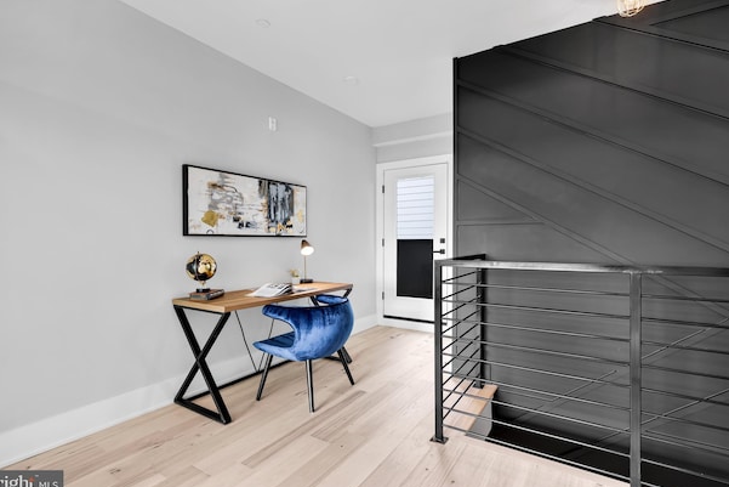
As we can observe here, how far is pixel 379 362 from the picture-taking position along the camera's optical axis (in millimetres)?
3235

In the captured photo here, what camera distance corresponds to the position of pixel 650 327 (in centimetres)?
221

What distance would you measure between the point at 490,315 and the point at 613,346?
784mm

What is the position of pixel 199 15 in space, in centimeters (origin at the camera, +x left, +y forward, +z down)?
(107, 230, -148)

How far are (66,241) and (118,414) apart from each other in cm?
108

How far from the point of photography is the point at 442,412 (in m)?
1.96

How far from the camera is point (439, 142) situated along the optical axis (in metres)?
4.17

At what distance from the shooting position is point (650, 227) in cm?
220

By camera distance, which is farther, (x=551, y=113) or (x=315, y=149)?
(x=315, y=149)

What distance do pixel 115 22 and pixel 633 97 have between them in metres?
3.25

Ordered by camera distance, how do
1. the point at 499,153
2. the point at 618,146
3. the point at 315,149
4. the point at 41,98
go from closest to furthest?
the point at 41,98 → the point at 618,146 → the point at 499,153 → the point at 315,149

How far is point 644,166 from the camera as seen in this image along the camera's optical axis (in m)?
2.21

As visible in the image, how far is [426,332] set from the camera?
4.23 metres

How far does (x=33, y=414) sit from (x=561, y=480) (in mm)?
2668

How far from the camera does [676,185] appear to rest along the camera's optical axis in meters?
2.13

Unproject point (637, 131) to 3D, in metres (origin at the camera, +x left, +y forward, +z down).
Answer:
(-1.73, 2.23, -0.71)

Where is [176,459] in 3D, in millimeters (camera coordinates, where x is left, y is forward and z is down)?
(963, 1848, 1105)

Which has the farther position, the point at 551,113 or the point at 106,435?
the point at 551,113

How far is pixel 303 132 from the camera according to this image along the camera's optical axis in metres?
3.50

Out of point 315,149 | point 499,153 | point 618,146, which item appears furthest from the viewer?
point 315,149

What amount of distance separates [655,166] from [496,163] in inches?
37.6

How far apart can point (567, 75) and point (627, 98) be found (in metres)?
0.41

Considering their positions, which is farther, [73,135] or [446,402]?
[446,402]
